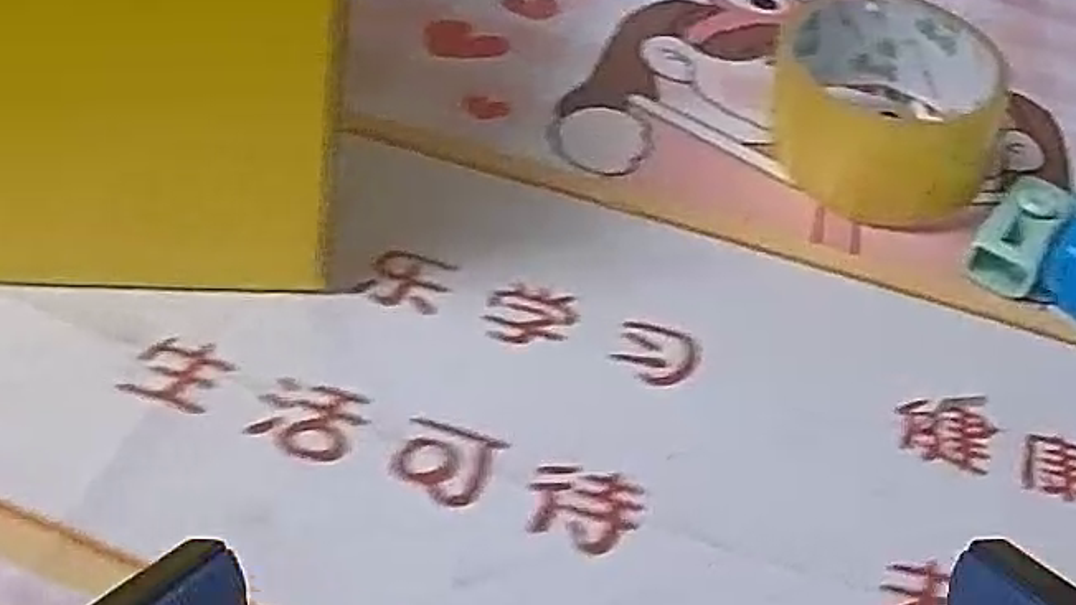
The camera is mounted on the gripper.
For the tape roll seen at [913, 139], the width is 3.3 inches.
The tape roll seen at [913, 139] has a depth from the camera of 16.1 inches.
